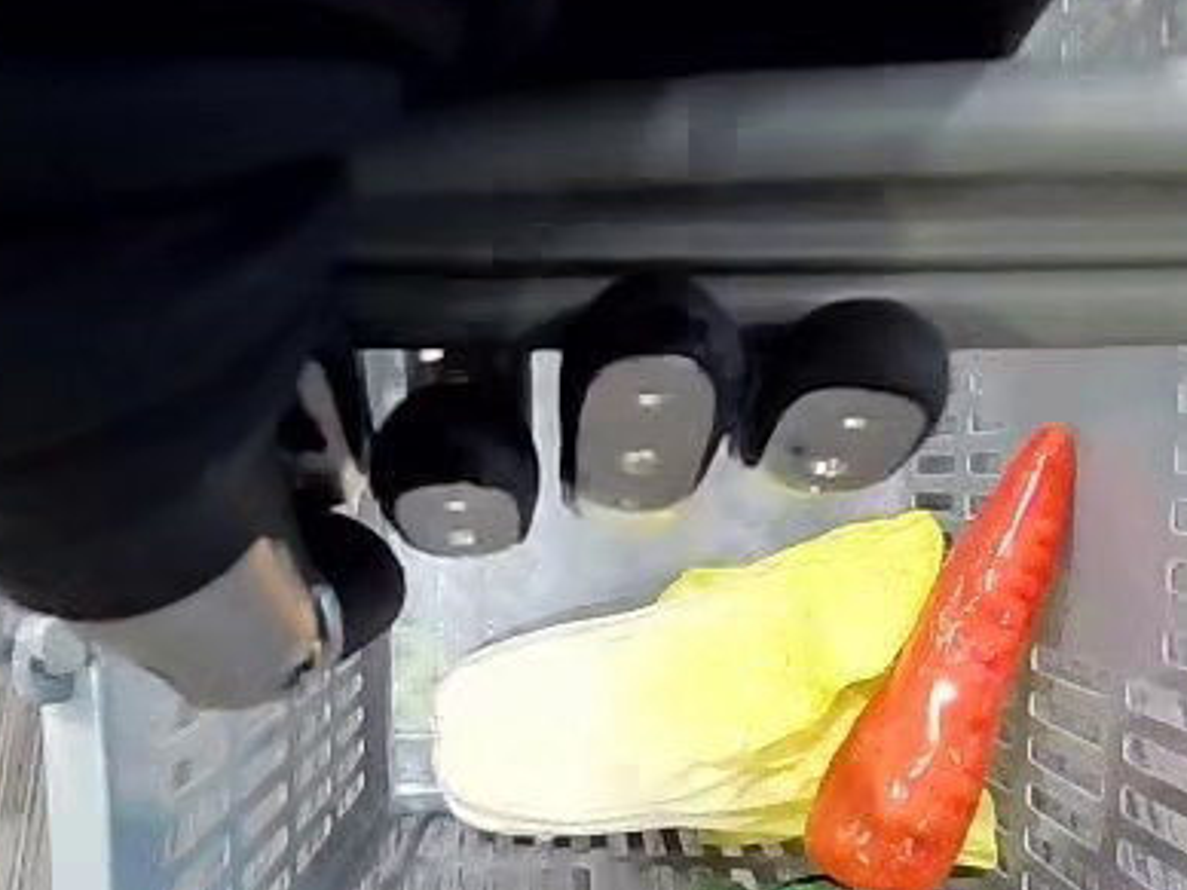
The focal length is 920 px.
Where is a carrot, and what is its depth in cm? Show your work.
Position in the image: (870, 842)
Opposite edges: (862, 889), (1041, 430)
Size in the image = sqrt((1041 - 862)**2 + (889 - 430)**2) = 493 px
Actual size ~ 15.4 cm
Depth = focal length * actual size / size in the image = 920 * 15.4 / 493 = 28.7 cm
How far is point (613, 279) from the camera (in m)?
0.085
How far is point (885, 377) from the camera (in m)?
0.081
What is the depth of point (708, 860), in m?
0.328
